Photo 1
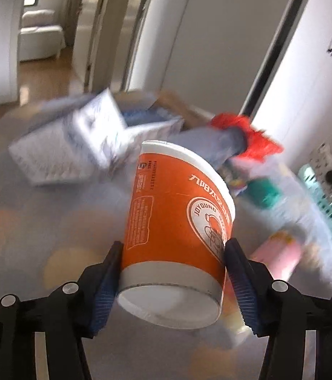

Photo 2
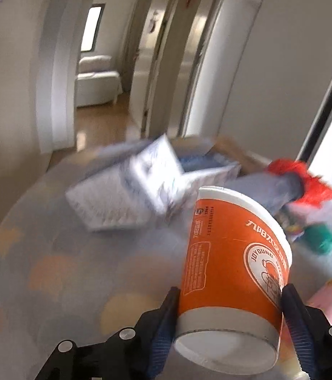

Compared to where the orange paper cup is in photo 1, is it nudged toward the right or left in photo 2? right
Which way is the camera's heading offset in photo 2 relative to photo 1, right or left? left
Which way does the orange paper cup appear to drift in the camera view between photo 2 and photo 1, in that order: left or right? left
